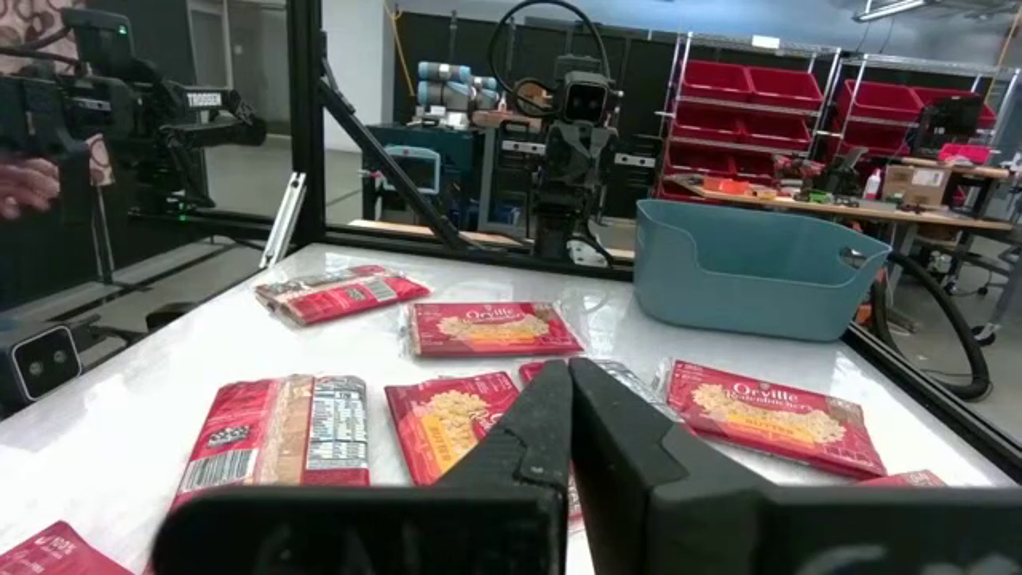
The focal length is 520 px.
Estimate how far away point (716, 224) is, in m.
0.71
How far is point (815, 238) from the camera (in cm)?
69.2
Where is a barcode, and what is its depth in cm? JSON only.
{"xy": [211, 471], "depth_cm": 29.5}
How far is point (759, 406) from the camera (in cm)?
42.5
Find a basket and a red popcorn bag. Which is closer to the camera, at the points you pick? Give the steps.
Basket: pixel (775, 264), depth ≈ 72.9 cm
Red popcorn bag: pixel (789, 422), depth ≈ 40.6 cm
Comparison: 40.6 < 72.9
Closer: red popcorn bag
